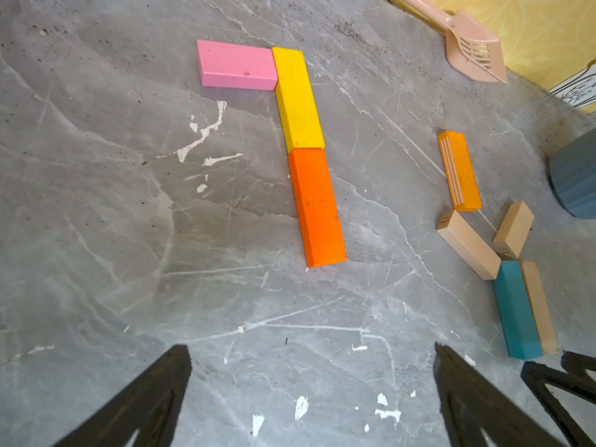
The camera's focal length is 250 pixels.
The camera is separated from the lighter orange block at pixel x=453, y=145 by 11.2 inches.
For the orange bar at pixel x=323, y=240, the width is 1.2 inches.
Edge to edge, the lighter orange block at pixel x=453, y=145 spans 1.2 inches.
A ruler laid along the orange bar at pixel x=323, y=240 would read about 3.5 inches.
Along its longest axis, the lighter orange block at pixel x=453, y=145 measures 3.5 inches.
